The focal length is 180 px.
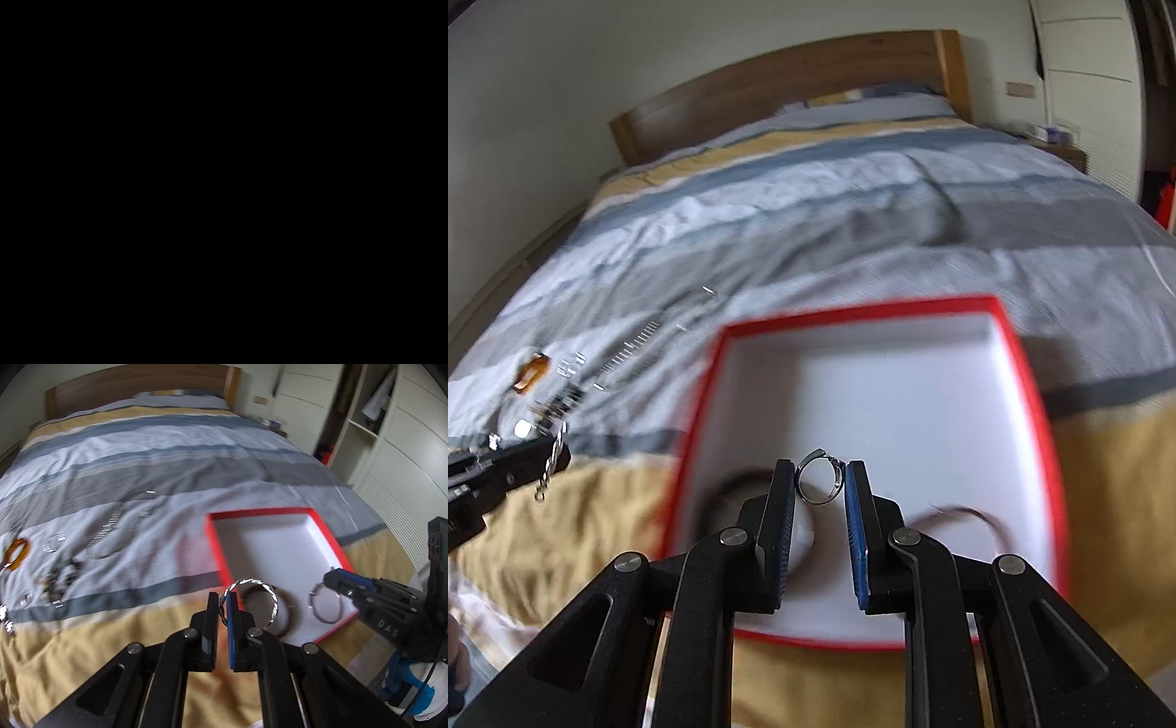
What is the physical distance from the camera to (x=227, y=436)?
61.2cm

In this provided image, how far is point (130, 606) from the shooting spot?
7.15 inches

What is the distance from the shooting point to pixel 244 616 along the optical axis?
95 mm

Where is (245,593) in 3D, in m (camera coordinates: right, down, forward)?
(0.028, 0.060, 0.225)

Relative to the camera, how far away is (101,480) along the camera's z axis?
326 mm

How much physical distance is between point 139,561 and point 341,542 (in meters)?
0.373

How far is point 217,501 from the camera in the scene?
0.325 m

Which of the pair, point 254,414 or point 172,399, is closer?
point 172,399

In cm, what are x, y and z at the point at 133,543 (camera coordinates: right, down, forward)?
(-13.2, -0.4, 24.0)

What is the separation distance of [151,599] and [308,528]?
29.9 centimetres

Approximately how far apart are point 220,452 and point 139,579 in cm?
43.4

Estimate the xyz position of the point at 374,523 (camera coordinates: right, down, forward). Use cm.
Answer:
(46.5, -7.2, 41.0)

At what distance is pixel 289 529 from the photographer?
0.314m

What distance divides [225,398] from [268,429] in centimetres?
89.2

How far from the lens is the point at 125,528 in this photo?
0.836 feet

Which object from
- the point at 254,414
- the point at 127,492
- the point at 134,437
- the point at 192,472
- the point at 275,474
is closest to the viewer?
the point at 127,492

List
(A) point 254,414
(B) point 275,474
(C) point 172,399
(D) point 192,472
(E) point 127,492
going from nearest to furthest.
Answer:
(E) point 127,492, (D) point 192,472, (B) point 275,474, (C) point 172,399, (A) point 254,414

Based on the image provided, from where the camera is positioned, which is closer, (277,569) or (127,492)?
(277,569)

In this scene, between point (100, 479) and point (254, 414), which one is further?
point (254, 414)

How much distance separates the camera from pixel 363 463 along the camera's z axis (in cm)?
125.9

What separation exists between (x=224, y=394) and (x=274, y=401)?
24.56 inches

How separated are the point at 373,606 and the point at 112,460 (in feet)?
1.972

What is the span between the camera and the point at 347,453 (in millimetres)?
1190
